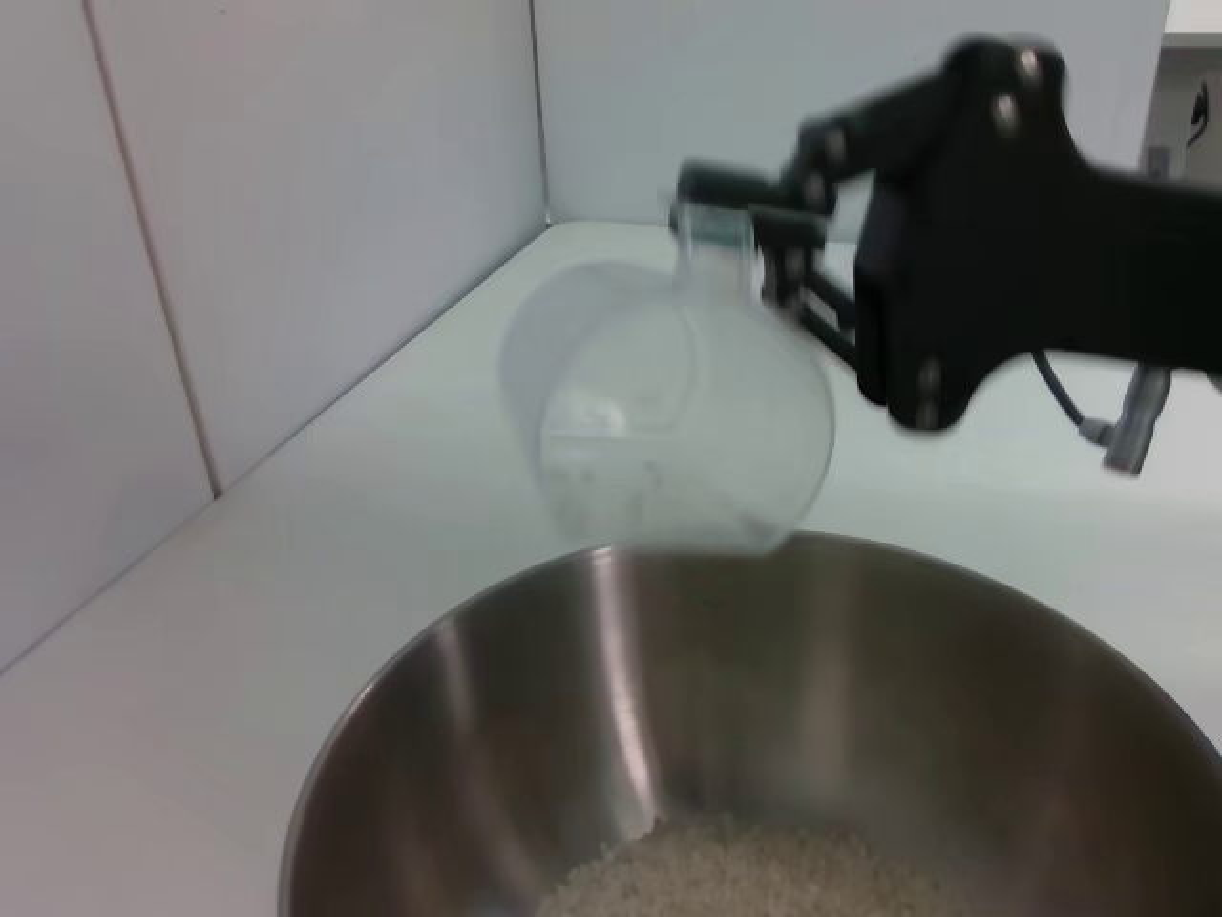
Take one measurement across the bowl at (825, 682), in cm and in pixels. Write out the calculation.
Physical size ≈ 21.2 cm
Edge pixels: (337, 725), (1194, 725)
Size in the image = 1194 − 337 = 857 px
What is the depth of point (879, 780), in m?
0.366
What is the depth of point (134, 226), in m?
0.489
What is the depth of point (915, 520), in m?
0.519
